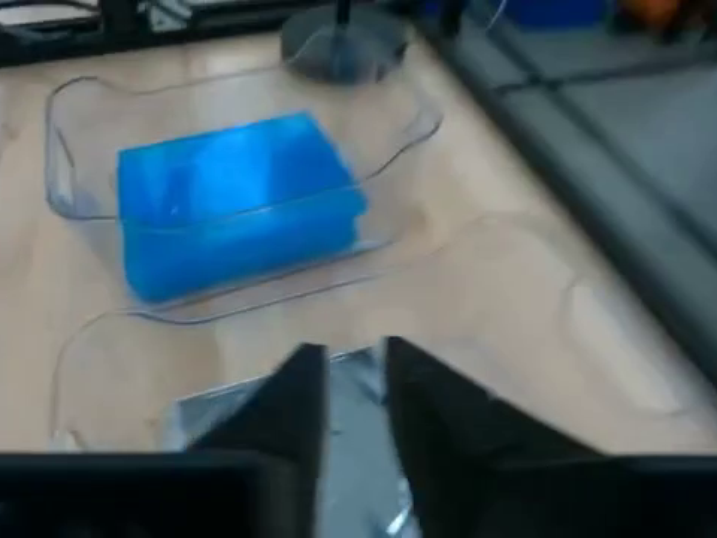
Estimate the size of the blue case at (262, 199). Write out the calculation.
Actual span ~ 17.8 cm
Opposite edges: (122, 230), (352, 181)
Span in the image = sqrt((352 - 122)**2 + (230 - 181)**2) = 235 px
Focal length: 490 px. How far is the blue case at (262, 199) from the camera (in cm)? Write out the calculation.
Depth = focal length * actual span / span in the image = 490 * 17.8 / 235 = 37.1 cm
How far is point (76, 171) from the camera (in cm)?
46.3
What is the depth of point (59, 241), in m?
0.405
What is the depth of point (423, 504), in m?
0.078
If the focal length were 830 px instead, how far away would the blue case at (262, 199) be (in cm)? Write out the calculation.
Depth = focal length * actual span / span in the image = 830 * 17.8 / 235 = 62.9 cm
